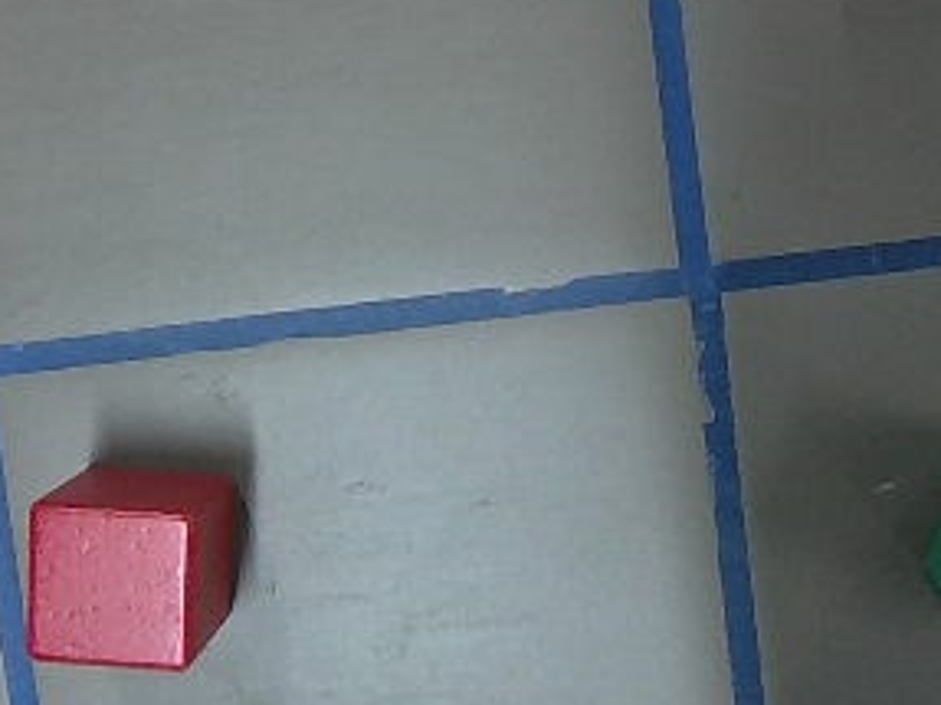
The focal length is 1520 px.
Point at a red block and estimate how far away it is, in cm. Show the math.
Pixel: (136, 545)
Edge pixels: (31, 561), (234, 574)
Span in the image = sqrt((234 - 31)^2 + (574 - 561)^2) = 203 px
True span ≈ 6.4 cm
Distance = focal length * true span / span in the image = 1520 * 6.4 / 203 = 47.9 cm
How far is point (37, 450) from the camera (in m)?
0.50
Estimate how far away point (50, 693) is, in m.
0.52
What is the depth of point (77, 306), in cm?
49.3
